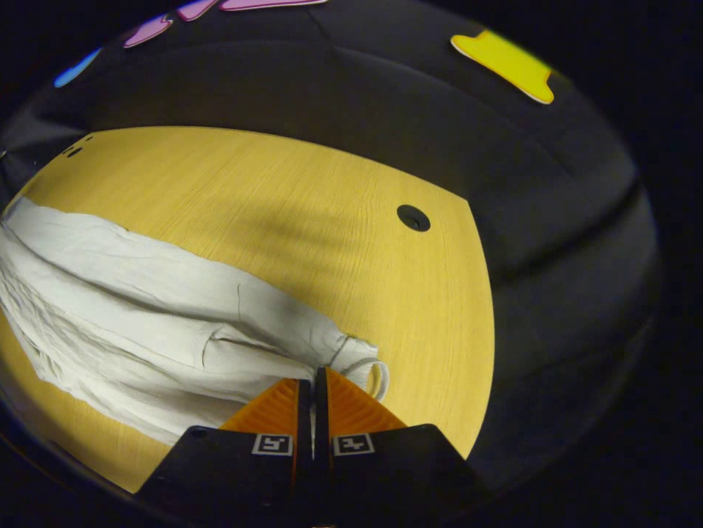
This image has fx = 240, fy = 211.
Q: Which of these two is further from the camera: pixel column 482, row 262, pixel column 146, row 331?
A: pixel column 482, row 262
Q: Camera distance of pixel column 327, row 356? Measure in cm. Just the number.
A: 16.4
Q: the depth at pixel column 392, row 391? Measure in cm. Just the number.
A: 17.4
